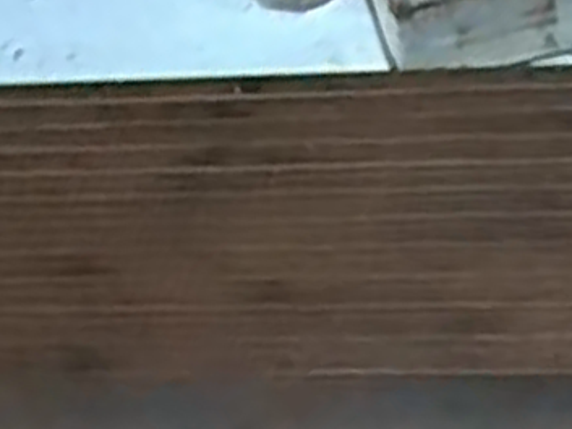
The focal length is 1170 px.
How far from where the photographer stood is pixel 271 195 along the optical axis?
0.511 metres

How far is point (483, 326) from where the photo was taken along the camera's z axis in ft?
1.446

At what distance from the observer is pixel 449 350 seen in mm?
438

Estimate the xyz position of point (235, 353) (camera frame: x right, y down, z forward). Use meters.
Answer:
(-0.019, 0.053, 0.457)

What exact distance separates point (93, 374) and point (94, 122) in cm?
13.5

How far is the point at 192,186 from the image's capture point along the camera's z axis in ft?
1.700

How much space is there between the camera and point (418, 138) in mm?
515

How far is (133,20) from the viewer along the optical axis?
71.8cm

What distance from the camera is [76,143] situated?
0.550 meters

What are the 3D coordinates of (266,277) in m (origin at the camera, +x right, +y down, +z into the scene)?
(-0.008, 0.025, 0.472)

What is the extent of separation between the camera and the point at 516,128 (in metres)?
0.510

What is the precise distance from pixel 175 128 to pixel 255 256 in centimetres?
9.4

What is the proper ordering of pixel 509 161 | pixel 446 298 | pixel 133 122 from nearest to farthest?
pixel 446 298
pixel 509 161
pixel 133 122

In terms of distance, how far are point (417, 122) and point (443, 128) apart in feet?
0.042

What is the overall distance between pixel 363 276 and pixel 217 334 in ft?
0.201

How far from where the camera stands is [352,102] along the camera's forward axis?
1.767 feet

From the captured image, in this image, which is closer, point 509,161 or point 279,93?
point 509,161

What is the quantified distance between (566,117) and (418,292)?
4.63 inches

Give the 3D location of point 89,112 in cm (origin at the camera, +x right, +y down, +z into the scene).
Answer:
(-9.3, -4.9, 56.4)

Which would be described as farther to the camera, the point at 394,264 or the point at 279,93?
the point at 279,93

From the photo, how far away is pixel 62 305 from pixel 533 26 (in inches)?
11.17

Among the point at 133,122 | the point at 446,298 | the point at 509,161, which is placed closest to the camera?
the point at 446,298
